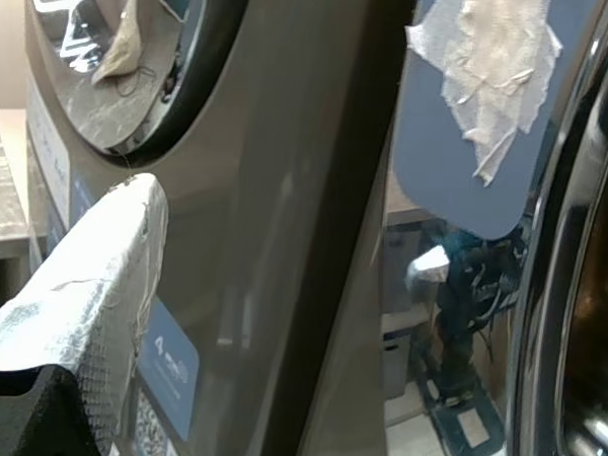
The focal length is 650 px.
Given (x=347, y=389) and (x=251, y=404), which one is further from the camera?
(x=251, y=404)

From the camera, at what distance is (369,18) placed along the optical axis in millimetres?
313

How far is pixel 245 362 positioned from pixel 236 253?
0.078 metres

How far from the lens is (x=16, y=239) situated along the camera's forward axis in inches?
43.17

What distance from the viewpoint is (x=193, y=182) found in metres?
0.419

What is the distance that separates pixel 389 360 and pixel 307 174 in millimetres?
128

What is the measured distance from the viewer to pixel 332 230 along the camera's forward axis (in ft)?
1.223

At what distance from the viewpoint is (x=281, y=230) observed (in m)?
0.377

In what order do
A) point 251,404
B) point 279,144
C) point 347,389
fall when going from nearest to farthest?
point 347,389 < point 279,144 < point 251,404

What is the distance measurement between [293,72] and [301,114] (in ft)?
0.070

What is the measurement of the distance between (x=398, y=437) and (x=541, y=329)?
8.3 cm

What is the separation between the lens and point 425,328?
242mm

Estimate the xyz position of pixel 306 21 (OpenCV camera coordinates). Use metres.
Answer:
(0.002, -0.101, 0.321)

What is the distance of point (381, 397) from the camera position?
0.270 m

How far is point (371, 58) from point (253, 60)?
0.065 m

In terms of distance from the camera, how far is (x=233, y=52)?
1.191ft

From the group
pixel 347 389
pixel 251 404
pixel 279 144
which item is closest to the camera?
pixel 347 389

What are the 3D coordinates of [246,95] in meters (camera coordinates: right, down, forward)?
(-0.030, -0.072, 0.358)

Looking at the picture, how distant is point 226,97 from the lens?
374 mm

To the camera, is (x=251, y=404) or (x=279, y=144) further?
(x=251, y=404)

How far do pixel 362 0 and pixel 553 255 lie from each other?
166 millimetres

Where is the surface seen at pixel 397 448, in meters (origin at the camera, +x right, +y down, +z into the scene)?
(0.038, 0.088, 0.264)

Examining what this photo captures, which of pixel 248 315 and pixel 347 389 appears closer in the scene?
pixel 347 389
